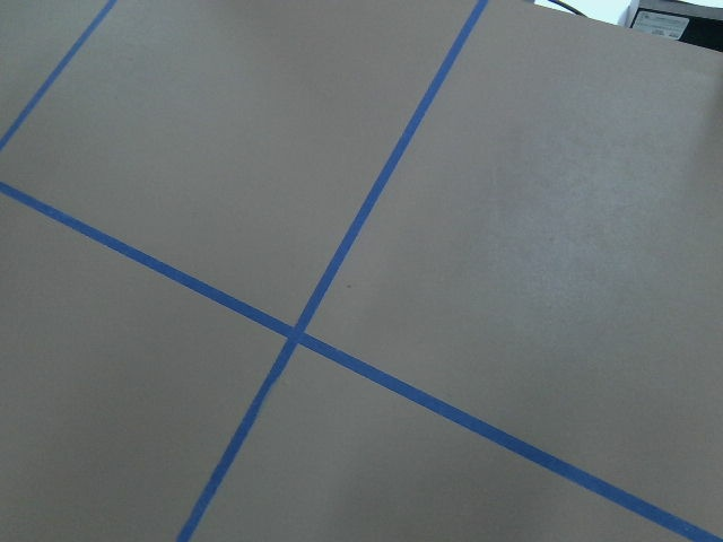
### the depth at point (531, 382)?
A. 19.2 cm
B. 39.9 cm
B.

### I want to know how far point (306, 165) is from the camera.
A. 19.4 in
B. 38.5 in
A.

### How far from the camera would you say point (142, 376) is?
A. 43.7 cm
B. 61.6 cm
A.

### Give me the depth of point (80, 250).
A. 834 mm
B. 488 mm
B.

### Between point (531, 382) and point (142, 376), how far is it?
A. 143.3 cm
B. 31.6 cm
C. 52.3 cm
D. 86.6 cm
B.

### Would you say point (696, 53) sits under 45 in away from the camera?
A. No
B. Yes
B.

